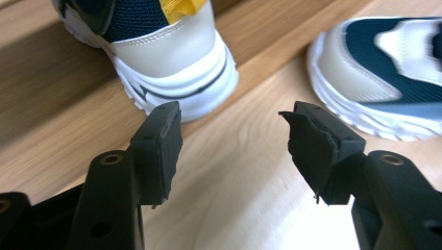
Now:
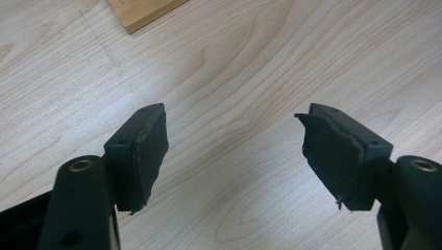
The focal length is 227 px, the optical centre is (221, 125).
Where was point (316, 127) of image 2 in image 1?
on the gripper
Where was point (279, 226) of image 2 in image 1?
out of view
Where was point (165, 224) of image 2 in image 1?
out of view
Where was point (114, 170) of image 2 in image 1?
on the gripper
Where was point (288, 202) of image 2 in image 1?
out of view
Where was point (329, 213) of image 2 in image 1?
out of view
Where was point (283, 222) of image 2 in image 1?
out of view
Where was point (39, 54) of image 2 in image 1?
out of view
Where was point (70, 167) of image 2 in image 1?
on the gripper
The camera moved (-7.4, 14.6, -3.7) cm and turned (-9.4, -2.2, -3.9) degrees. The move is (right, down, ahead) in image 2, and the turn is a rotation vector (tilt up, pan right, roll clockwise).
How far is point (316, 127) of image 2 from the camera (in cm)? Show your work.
Match in image 1: it moves with the camera, so can't triangulate
Depth by eye ≈ 9.8 cm
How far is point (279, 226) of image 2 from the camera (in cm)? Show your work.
Match in image 1: out of view, so can't triangulate
Depth by eye ≈ 16.1 cm
